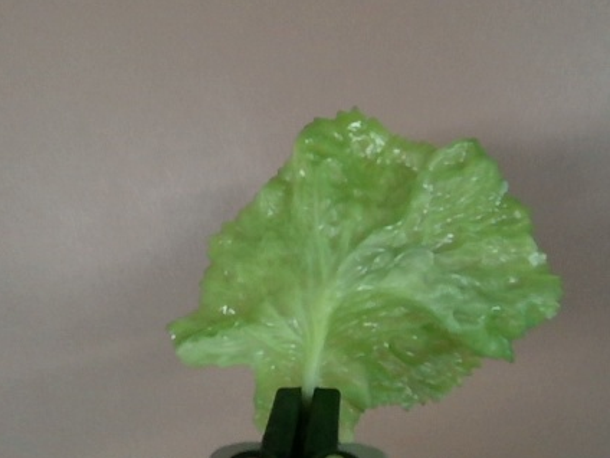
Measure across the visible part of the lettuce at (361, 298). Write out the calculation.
Real span ~ 11.2 cm
Endpoints: (256, 422), (485, 156)
Span in pixels = sqrt((485 - 256)**2 + (422 - 156)**2) = 351 px
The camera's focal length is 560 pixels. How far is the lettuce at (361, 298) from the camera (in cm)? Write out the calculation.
Depth = focal length * real span / span in pixels = 560 * 11.2 / 351 = 17.9 cm
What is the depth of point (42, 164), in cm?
35.9
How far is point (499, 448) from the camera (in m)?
0.363
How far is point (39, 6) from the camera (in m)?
0.349
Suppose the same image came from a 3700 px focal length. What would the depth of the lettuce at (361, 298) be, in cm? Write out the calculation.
Depth = focal length * real span / span in pixels = 3700 * 11.2 / 351 = 118.1 cm
